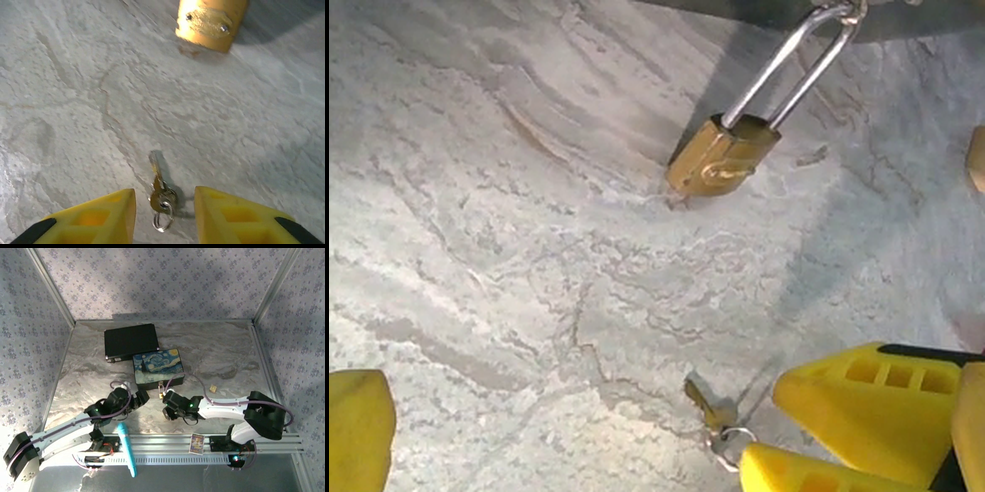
How far is the key at (710, 405) from the tool's pointing line, up or down, in the wrist camera image (cm)? Reply in plain English. -> Approximately 10.2 cm down.
Does the small brass padlock at (723, 153) appear on the right-hand side relative to the gripper? Reply YES or NO. -> YES
Depth estimate for the key at (710, 405), please. In cm, please. Reply in plain English. -> The key at (710, 405) sits about 22.1 cm away.
